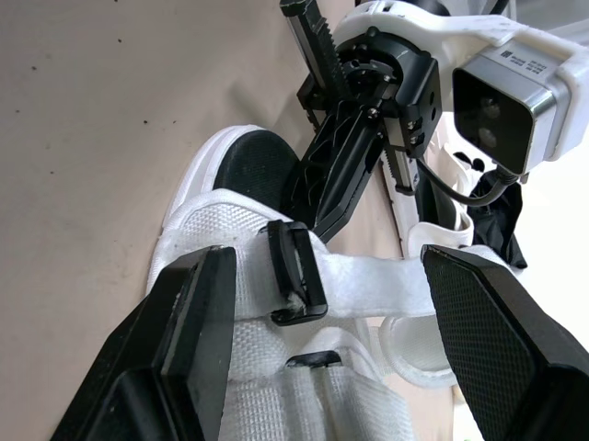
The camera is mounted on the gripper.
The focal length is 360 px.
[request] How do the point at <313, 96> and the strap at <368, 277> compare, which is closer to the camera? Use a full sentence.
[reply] Between the point at <313, 96> and the strap at <368, 277>, the one more in the foreground is the strap at <368, 277>.
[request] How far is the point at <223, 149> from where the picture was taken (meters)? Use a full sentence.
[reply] The camera sees the point at <223, 149> at a depth of 0.129 m.
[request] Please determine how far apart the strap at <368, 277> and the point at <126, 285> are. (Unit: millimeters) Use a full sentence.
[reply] The strap at <368, 277> and the point at <126, 285> sit about 74 mm from each other.
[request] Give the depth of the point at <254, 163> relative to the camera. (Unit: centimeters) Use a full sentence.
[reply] Measured from the camera, the point at <254, 163> is 13.8 cm away.
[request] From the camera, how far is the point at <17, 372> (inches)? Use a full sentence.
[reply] The estimated depth of the point at <17, 372> from the camera is 3.2 in.
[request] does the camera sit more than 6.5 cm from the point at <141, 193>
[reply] yes
